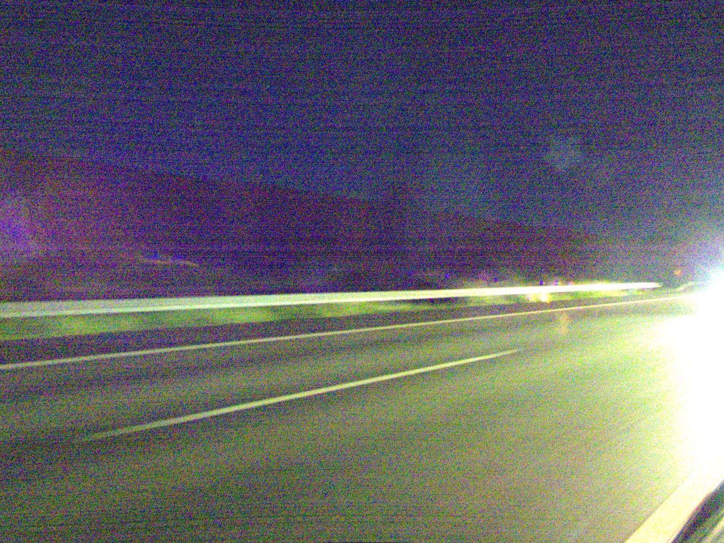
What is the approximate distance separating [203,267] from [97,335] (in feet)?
21.8

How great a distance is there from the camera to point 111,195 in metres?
15.4

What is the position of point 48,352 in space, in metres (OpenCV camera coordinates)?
(-5.29, 1.32, 7.67)

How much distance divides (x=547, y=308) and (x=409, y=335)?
9814 millimetres

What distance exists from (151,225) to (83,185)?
239 cm

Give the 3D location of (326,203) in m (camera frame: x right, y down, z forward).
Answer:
(-1.65, -3.06, 21.10)

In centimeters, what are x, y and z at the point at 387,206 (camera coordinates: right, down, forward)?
(119, -288, 2068)

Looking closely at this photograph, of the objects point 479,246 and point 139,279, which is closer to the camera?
point 139,279

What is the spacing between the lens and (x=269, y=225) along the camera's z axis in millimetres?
19246

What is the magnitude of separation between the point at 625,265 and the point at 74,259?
151 ft

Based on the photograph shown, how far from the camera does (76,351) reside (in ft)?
25.8

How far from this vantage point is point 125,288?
47.6 ft

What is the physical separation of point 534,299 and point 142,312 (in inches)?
711

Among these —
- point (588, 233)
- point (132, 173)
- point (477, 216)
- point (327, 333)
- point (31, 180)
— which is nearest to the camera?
point (327, 333)

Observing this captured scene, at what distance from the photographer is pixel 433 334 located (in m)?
10.3

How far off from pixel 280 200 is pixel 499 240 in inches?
658

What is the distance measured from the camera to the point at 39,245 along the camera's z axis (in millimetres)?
14176

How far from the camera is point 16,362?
273 inches

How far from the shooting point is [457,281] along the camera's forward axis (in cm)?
2433

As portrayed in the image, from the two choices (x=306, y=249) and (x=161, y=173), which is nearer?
(x=161, y=173)

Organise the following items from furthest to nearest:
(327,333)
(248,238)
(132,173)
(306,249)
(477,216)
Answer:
(477,216) → (306,249) → (248,238) → (132,173) → (327,333)

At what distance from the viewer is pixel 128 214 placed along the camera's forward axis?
1578 cm

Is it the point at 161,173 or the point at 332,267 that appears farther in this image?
the point at 332,267
